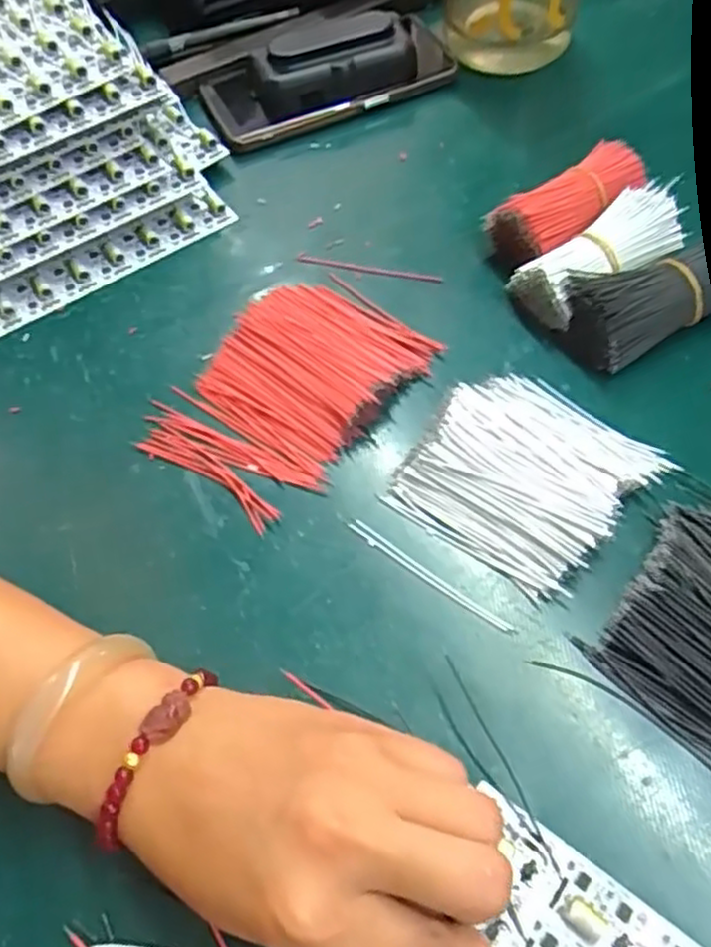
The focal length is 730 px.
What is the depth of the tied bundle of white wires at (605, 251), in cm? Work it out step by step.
Endpoints: (511, 297), (678, 179)
Physical size ≈ 10.6 cm
Size in the image = √((678 − 511)² + (297 − 179)²) = 204 px
Depth = focal length × physical size / size in the image = 730 × 10.6 / 204 = 37.9 cm
